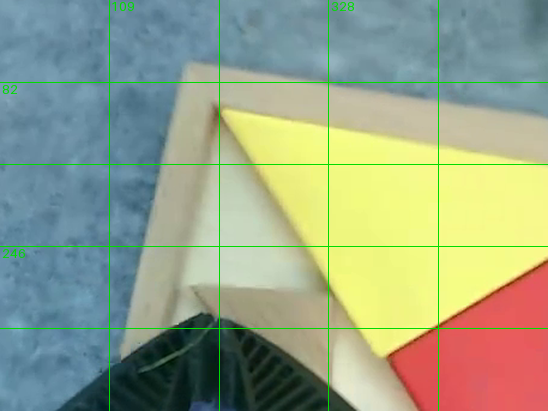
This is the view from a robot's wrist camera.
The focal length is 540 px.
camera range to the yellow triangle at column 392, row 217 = 12 cm
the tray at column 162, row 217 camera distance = 13 cm
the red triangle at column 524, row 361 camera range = 12 cm
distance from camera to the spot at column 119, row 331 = 14 cm
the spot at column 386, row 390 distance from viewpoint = 13 cm
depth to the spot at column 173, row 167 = 13 cm
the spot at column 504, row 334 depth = 12 cm
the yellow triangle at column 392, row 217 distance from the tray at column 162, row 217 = 5 cm
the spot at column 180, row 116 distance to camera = 13 cm
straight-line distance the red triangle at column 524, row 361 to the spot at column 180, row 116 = 9 cm
